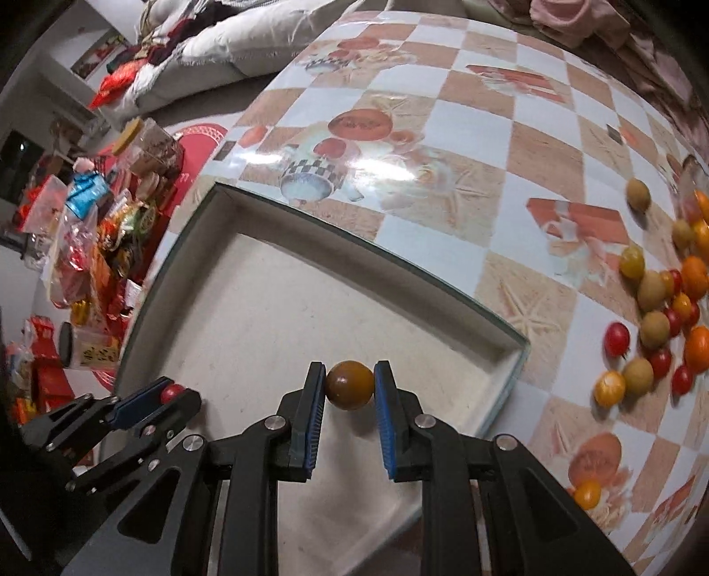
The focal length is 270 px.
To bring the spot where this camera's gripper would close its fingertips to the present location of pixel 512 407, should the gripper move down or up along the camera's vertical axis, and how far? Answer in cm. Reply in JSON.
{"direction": "down", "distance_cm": 2.1}

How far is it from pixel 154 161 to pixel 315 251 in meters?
0.62

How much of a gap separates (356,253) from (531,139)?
0.17m

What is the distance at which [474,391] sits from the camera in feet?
0.41

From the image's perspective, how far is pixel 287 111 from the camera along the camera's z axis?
20.8 centimetres

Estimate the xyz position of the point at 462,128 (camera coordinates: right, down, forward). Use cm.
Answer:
(8.6, -13.1, 16.1)

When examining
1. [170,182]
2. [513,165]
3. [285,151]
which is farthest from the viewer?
[170,182]

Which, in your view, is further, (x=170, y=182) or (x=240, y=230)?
(x=170, y=182)

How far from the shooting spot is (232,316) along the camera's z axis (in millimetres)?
169

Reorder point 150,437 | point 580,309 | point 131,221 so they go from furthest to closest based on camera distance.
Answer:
point 131,221 → point 580,309 → point 150,437

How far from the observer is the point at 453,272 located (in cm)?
14.4

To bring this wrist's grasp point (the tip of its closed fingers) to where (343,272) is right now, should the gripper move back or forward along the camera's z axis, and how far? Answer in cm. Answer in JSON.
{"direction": "forward", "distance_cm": 2.8}

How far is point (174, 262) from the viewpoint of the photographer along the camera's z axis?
16.3 cm

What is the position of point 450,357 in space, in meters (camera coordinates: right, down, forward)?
(0.054, 0.029, 0.133)

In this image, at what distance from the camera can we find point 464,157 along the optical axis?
0.512 ft

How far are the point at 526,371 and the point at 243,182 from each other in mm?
242

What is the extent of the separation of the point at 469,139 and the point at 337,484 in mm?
242

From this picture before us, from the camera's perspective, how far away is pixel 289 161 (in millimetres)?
190

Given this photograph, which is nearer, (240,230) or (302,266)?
(302,266)

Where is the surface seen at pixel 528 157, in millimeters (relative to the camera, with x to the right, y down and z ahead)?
(131, -105, 144)

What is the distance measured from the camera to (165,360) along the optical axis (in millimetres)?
178

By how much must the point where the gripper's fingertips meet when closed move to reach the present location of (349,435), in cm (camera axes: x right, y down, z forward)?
(0.0, 3.6, 0.6)

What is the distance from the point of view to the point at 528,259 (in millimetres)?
134

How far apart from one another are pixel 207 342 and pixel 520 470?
18.7 cm

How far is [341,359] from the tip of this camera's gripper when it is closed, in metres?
0.02

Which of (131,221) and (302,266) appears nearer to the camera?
(302,266)

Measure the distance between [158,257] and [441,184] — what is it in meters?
0.25
